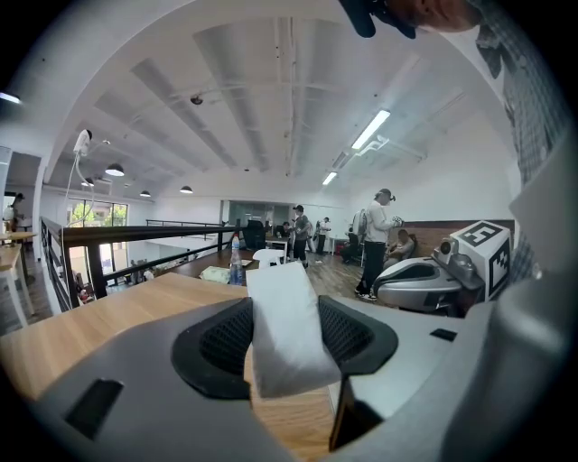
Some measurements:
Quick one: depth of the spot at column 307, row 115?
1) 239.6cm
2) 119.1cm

1)

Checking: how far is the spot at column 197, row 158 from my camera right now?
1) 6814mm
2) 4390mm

2)

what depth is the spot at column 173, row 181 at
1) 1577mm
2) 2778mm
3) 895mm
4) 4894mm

4)

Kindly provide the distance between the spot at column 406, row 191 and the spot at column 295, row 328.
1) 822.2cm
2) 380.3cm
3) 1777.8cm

2)

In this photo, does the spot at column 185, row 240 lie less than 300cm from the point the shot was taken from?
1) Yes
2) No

2)

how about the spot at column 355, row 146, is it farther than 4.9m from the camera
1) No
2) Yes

1)

